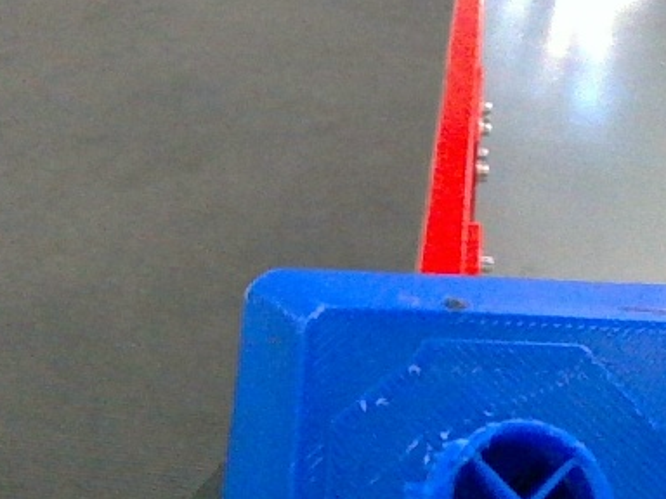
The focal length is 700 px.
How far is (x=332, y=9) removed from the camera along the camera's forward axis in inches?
34.95

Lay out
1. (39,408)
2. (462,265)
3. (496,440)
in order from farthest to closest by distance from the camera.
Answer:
1. (462,265)
2. (39,408)
3. (496,440)

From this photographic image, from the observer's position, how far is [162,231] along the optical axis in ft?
1.692

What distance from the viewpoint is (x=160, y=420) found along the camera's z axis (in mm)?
371

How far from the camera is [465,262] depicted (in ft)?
1.555

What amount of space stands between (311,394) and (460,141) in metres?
0.566

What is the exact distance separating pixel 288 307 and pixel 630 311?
0.109ft

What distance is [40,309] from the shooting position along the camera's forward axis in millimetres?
452

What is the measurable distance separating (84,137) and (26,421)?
0.335 m

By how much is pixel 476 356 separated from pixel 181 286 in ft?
1.355

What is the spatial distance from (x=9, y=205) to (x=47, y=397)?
224 mm

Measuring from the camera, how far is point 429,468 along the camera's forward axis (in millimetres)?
60

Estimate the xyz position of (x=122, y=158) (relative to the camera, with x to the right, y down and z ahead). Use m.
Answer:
(-0.178, -0.076, 0.612)

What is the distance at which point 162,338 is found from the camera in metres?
0.422

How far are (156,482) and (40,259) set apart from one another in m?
0.222

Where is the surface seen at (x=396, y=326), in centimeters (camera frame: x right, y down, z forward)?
(0.6, 0.7, 6.5)

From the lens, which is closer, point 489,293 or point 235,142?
point 489,293

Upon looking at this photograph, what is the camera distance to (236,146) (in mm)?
619

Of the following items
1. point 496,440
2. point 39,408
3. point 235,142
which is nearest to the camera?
point 496,440

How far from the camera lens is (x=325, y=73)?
2.417 ft

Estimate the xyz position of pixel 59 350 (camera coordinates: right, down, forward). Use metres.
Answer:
(-0.160, 0.060, 0.420)

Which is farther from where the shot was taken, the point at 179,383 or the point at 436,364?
the point at 179,383

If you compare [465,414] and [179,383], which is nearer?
[465,414]
